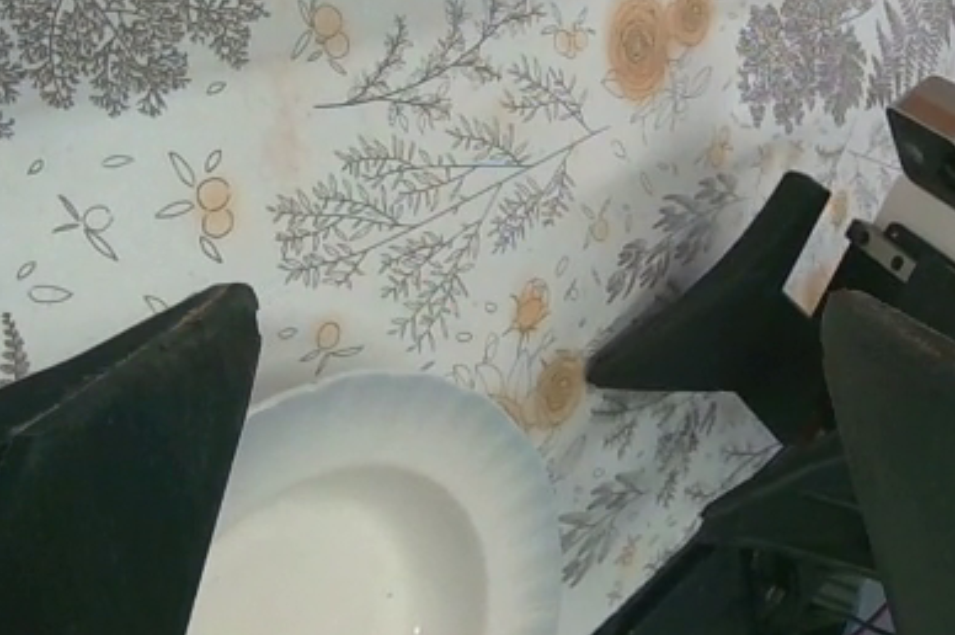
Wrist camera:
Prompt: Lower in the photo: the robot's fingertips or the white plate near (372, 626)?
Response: In the photo, the white plate near (372, 626) appears lower than the robot's fingertips.

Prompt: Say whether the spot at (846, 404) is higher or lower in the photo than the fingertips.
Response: In the photo, the spot at (846, 404) appears lower than the fingertips.

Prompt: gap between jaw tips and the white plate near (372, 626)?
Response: Around 7.9 inches, I'd say.

